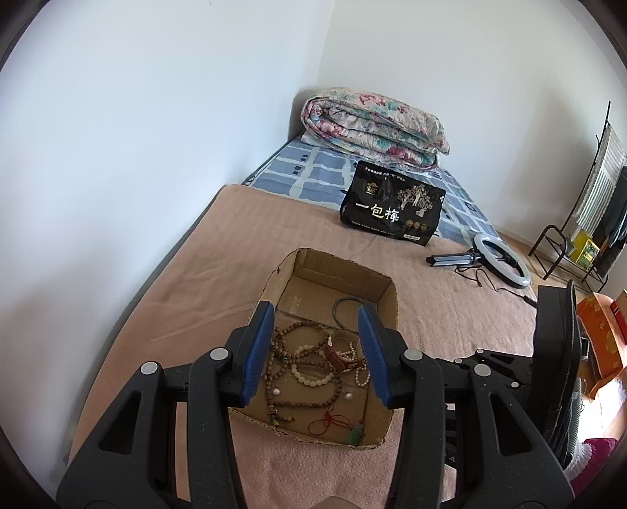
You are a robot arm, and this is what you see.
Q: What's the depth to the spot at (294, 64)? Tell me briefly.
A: In camera coordinates, the spot at (294, 64) has a depth of 29.6 in.
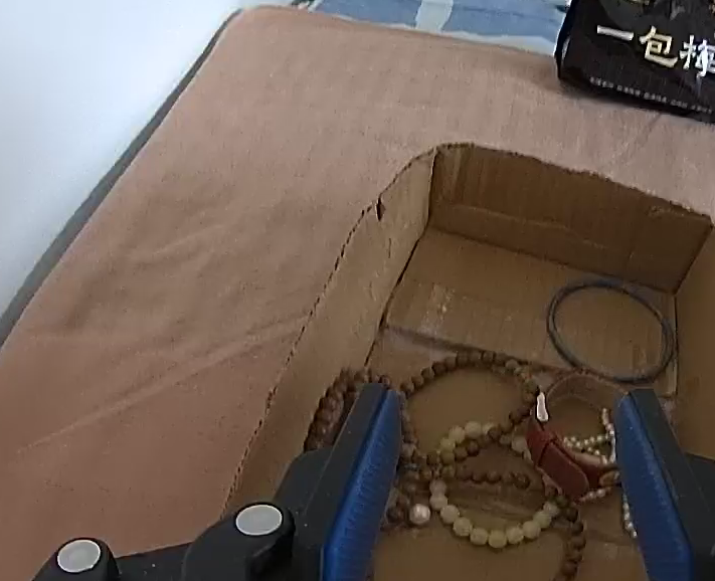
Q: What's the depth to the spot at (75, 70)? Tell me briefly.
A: In camera coordinates, the spot at (75, 70) has a depth of 13.9 in.
